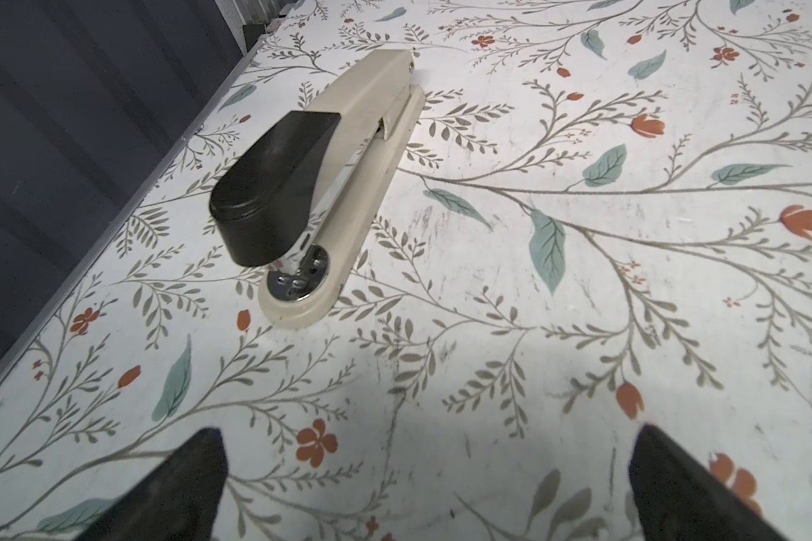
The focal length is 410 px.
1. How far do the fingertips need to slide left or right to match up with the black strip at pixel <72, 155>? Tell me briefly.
24.3 cm left.
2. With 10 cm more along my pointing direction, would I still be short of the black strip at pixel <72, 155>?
Yep.
